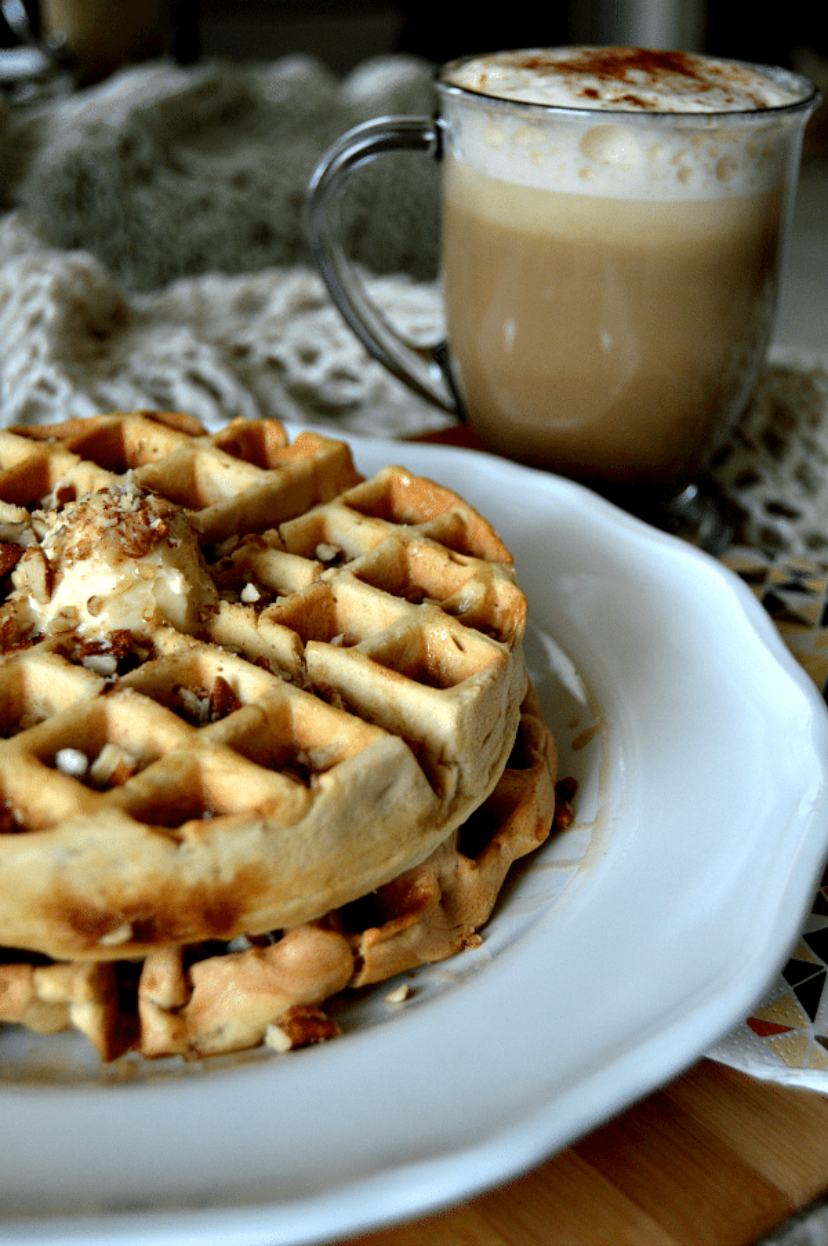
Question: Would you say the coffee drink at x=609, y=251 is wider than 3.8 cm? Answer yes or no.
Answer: Yes.

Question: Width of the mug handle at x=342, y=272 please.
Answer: 4.2 cm.

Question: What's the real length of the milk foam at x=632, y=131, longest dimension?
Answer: 7.3 cm.

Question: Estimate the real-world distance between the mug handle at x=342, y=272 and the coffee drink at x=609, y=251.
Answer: 8.6 cm.

